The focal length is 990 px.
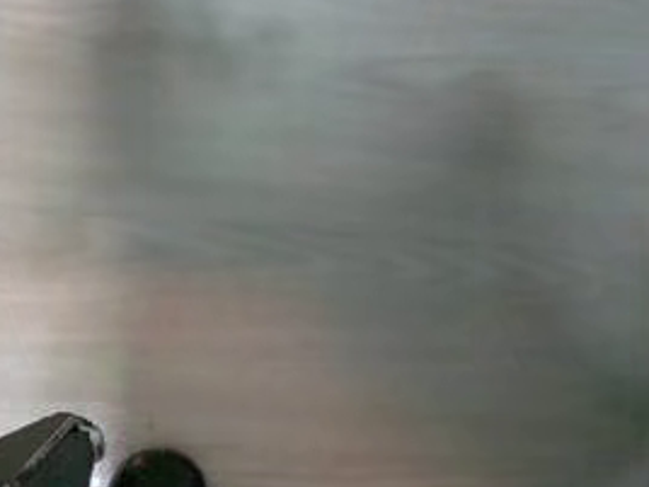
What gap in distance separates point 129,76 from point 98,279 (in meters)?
0.128

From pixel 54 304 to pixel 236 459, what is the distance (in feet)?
0.491

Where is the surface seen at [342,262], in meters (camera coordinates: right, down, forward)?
(0.011, 0.013, 0.643)

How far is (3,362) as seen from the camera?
59.9 cm

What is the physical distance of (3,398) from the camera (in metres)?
0.597

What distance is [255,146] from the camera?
63.5 cm

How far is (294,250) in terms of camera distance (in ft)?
2.088

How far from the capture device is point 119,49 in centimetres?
62.3

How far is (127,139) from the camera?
2.037 feet

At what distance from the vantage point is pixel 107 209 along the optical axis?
61.6 centimetres

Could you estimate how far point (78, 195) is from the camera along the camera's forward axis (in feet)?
2.013

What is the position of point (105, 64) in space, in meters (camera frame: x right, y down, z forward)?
(-0.136, -0.110, 0.621)

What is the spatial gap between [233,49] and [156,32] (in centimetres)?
4.9

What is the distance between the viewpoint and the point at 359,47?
25.61 inches

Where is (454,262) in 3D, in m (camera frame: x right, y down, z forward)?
(0.086, 0.013, 0.661)
